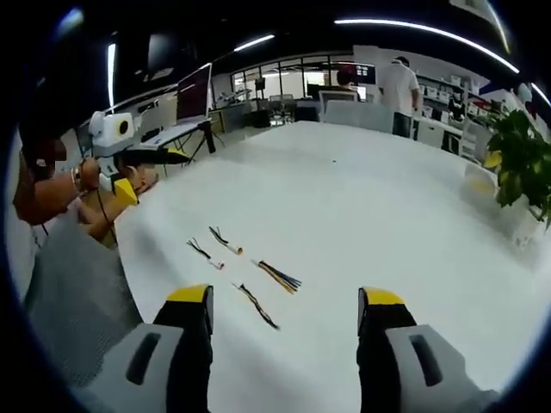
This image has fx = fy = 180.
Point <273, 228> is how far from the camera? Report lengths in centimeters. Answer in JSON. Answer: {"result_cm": 31.5}
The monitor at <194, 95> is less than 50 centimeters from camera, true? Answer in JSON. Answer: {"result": false}
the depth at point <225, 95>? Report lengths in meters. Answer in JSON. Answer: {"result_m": 4.637}
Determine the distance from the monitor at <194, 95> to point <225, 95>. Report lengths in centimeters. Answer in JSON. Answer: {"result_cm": 520.2}
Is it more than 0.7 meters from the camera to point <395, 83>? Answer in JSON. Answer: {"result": true}
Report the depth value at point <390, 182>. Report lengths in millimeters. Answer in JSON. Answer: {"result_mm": 409}
